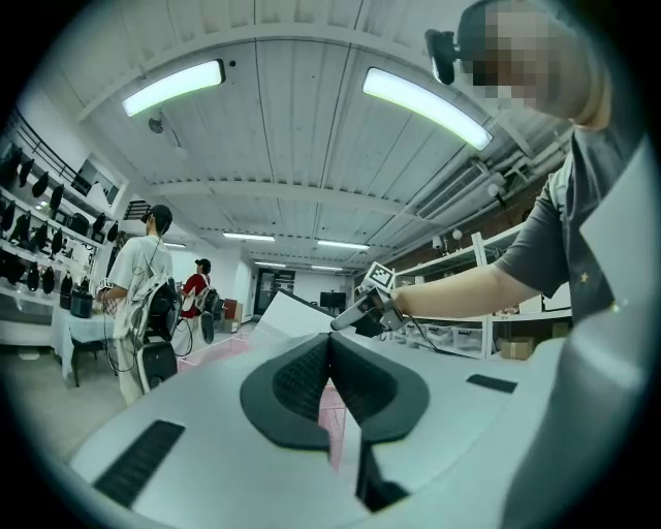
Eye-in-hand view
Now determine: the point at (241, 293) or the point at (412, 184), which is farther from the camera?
The point at (241, 293)
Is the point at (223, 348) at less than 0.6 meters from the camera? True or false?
True
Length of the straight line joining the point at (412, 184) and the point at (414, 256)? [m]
2.06 meters
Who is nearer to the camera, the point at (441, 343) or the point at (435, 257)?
The point at (441, 343)
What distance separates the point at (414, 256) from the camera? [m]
3.58 meters
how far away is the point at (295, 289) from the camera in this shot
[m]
5.09 meters
